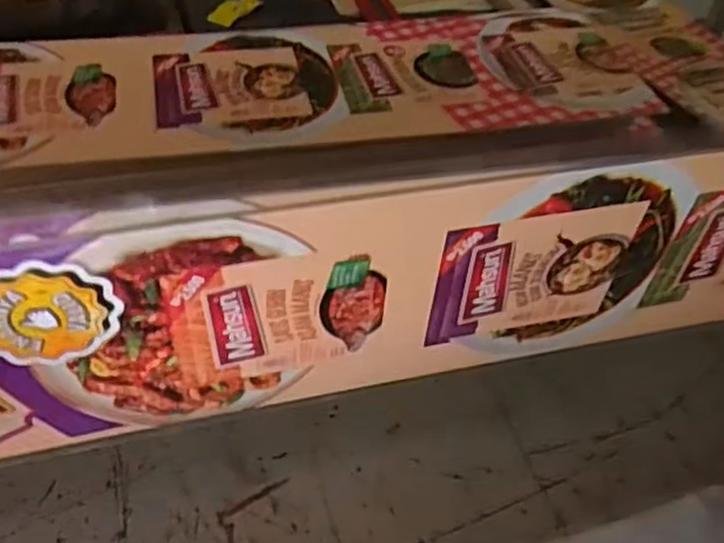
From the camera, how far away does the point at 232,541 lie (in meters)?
0.330

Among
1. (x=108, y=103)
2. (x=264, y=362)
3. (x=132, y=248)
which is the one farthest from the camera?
(x=108, y=103)

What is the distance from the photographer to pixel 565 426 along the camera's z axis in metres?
0.387

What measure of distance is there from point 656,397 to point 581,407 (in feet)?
0.139

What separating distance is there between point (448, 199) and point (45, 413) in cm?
18.8

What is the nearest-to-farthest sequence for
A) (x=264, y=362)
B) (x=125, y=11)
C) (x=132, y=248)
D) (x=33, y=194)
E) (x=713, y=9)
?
(x=132, y=248), (x=264, y=362), (x=33, y=194), (x=125, y=11), (x=713, y=9)

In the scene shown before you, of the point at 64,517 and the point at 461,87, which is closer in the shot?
the point at 64,517

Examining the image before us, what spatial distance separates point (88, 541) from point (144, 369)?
90 millimetres

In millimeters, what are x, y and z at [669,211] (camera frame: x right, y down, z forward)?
(129, -26, 309)

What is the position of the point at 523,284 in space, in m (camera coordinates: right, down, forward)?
(0.071, 0.005, 0.324)

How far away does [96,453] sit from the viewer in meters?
0.352

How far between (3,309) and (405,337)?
165mm

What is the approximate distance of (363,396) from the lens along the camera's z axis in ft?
1.271

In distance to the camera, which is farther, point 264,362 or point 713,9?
point 713,9

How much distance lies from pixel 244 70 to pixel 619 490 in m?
0.312

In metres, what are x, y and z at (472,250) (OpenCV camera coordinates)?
(0.045, -0.009, 0.294)

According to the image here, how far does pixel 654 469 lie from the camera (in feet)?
1.223

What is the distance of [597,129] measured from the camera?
1.353 ft

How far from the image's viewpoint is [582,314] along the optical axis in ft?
1.155

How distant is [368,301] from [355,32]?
0.807ft

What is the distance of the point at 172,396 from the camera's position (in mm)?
317

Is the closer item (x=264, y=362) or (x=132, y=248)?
(x=132, y=248)

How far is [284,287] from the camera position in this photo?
0.282m
